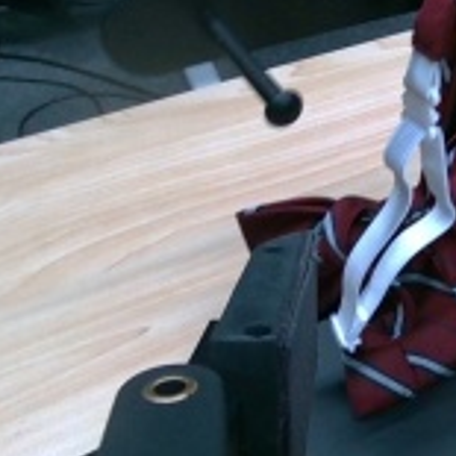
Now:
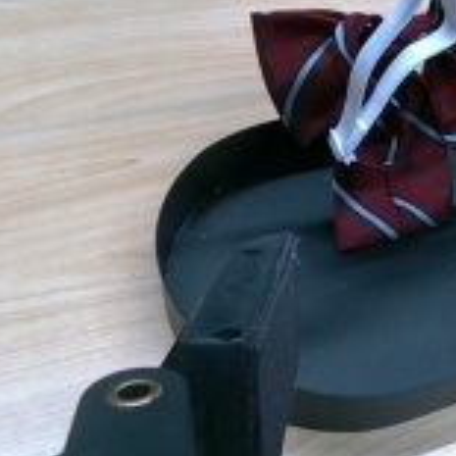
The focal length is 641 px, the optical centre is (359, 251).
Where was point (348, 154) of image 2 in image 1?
[352, 340]
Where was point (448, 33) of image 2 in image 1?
[442, 217]
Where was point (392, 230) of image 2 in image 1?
[409, 391]
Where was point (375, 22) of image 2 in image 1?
[364, 210]
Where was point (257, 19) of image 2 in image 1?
[243, 218]
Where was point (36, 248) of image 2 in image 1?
[56, 449]
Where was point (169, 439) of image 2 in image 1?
on the gripper
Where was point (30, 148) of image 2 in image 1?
[43, 329]
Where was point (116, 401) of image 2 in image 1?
on the gripper
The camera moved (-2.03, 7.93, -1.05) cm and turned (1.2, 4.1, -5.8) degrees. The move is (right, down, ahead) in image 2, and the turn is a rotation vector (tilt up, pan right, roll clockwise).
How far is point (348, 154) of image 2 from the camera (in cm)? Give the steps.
In image 1: (352, 340)
Lens distortion: small
Without the rotation = (352, 340) rotated by (-1.2, -4.1, 5.8) degrees = (296, 351)
Disparity in y = 351 - 154 = 197 px
Pixels from centre = 351 - 251 = 100 px
Depth = (focal length · move down - pixels from centre · move ahead) / disparity = (641 · 7.93 - 100 · (-1.05)) / 197 = (5083.13 - (-105)) / 197 = 5188.13 / 197 = 26.3 cm
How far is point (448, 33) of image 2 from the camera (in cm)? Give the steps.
In image 1: (442, 217)
Lens distortion: small
Without the rotation = (442, 217) rotated by (-1.2, -4.1, 5.8) degrees = (398, 237)
Disparity in y = 237 - 33 = 204 px
Pixels from centre = 237 - 251 = -14 px
Depth = (focal length · move down - pixels from centre · move ahead) / disparity = (641 · 7.93 - (-14) · (-1.05)) / 204 = (5083.13 - 14.7) / 204 = 5068.43 / 204 = 24.8 cm
